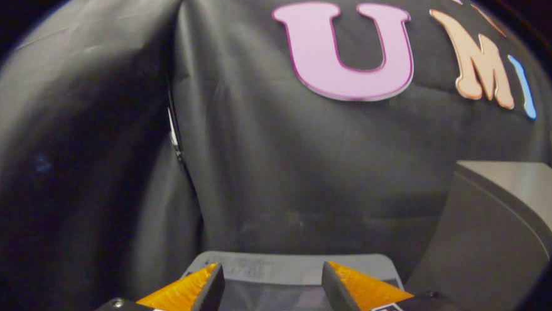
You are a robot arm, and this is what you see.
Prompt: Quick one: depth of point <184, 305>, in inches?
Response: 2.7 inches

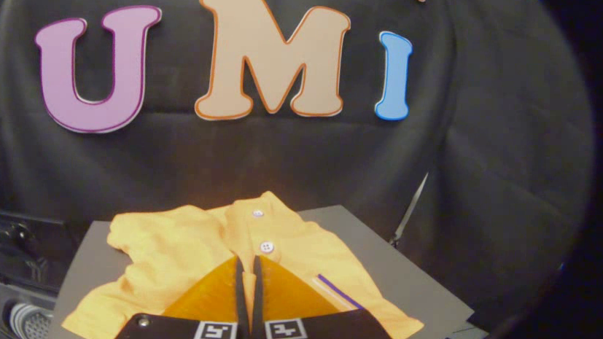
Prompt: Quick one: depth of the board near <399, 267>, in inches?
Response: 10.1 inches

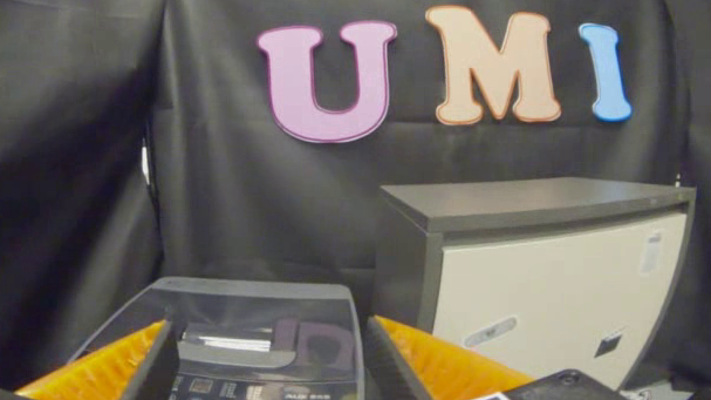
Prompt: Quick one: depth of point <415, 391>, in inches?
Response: 3.9 inches

